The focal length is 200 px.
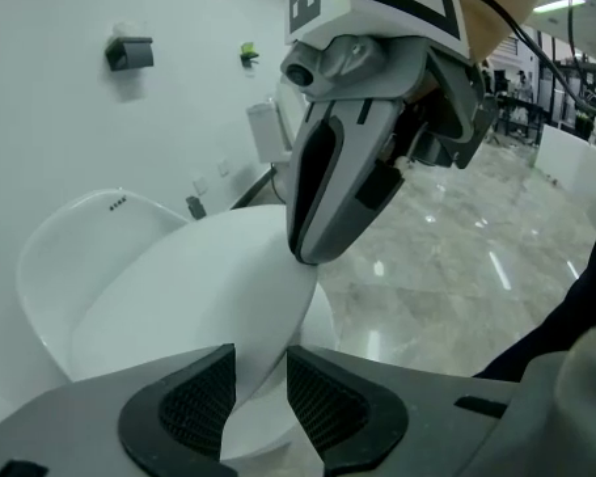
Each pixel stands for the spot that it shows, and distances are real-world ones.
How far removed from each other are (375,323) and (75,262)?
878mm

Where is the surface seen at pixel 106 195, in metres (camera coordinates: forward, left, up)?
(0.308, 0.414, 0.104)

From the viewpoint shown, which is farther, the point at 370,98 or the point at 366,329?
the point at 366,329

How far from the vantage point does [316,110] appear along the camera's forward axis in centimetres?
13.5

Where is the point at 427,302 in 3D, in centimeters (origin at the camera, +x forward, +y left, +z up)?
(71.8, -52.0, -24.0)

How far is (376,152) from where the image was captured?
0.294 feet

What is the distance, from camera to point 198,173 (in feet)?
3.15

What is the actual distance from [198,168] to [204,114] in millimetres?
336

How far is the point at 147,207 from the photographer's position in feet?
1.28

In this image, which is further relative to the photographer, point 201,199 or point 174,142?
point 201,199

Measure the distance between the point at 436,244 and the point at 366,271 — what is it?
434 mm

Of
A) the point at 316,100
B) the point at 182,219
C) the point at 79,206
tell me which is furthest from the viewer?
the point at 182,219

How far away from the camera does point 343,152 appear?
10.5 cm

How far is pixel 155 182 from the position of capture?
0.71 m

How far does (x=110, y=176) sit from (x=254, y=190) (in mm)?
1095

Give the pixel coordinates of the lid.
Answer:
(189, 298)

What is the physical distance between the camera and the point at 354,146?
0.10m

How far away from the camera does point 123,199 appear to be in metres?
0.34
